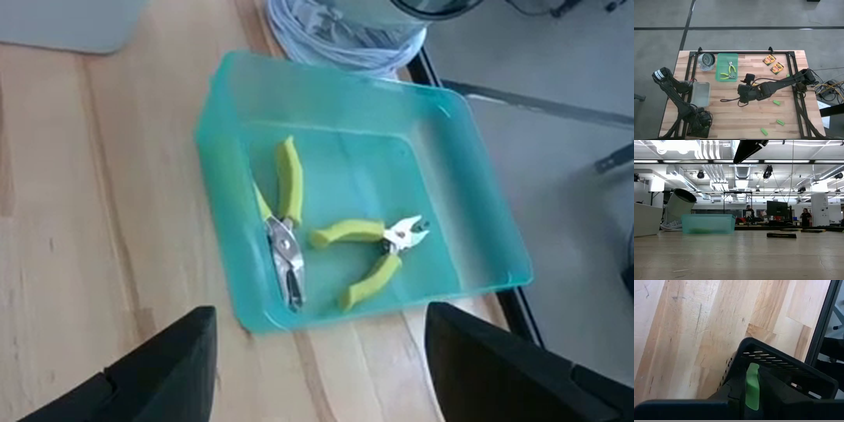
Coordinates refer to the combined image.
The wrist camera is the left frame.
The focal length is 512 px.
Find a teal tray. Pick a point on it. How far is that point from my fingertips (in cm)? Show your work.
Where the fingertips would meet: pixel (332, 333), depth: about 10.9 cm
Teal tray: pixel (352, 203), depth: about 43.5 cm
Forward = object depth - fingertip depth = 43.5 - 10.9 = 32.6 cm
Right of the fingertips: about 4.9 cm
Down from the fingertips: about -5.5 cm
Total distance = sqrt(forward^2 + right^2 + down^2) = sqrt(32.6^2 + 4.9^2 + (-5.5)^2) = 33.4 cm
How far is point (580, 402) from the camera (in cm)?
6.7
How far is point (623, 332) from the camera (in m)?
2.248
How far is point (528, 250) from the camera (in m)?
2.114
